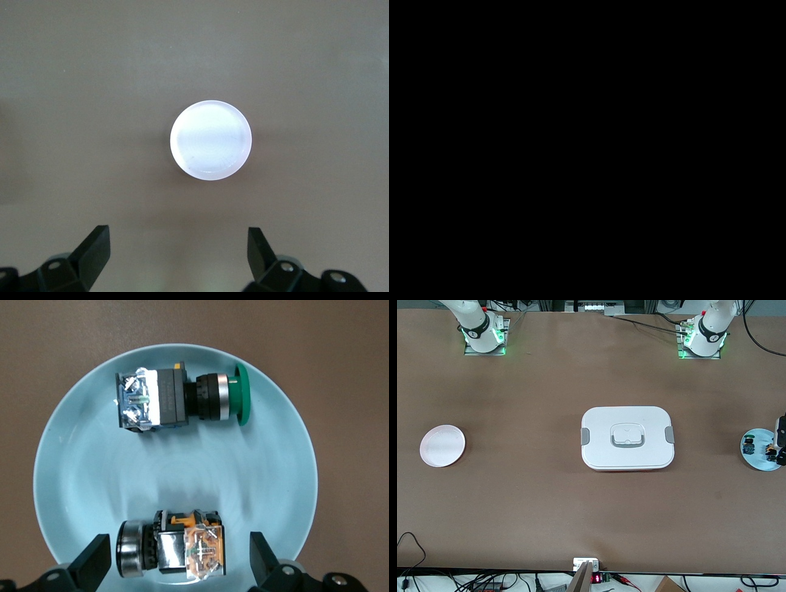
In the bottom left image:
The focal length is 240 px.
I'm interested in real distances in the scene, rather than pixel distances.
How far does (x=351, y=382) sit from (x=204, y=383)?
111mm

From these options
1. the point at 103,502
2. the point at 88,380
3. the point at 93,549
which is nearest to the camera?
the point at 93,549

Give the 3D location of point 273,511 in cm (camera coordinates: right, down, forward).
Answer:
(5.6, 4.6, 17.1)

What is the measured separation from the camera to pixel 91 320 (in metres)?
0.17

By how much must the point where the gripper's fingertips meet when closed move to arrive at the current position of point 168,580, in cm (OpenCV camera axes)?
(-1.0, 3.5, 0.9)

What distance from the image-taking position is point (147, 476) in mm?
170

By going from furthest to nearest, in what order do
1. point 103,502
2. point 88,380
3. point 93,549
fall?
point 103,502 > point 88,380 > point 93,549

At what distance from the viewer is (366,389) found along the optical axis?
170 millimetres

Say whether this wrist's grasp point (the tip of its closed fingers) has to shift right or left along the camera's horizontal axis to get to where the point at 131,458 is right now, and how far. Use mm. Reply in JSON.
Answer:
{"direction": "left", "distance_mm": 36}

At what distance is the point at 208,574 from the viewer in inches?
5.66

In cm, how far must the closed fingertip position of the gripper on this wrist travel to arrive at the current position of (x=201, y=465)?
5.2

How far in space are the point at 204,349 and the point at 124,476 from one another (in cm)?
10.3

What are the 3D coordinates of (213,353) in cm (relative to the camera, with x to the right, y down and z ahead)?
(1.1, -6.1, 14.9)

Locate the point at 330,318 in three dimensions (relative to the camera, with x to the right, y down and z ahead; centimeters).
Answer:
(9.6, -9.3, 16.7)

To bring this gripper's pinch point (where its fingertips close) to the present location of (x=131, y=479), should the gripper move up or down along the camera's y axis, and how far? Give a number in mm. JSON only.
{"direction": "up", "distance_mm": 40}

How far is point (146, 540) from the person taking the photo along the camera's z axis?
14.7 cm

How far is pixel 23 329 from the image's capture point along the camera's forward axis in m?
0.16

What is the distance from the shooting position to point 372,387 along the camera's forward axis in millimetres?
170

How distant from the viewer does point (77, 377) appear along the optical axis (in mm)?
167

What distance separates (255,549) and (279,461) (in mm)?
64

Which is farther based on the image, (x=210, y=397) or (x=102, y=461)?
(x=102, y=461)

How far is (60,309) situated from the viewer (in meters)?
0.16

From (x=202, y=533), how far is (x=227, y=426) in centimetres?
7.4

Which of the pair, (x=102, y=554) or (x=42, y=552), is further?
(x=42, y=552)

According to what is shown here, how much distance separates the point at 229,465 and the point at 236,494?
22 millimetres

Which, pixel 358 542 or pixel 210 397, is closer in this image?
pixel 210 397

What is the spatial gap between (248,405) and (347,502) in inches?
4.35
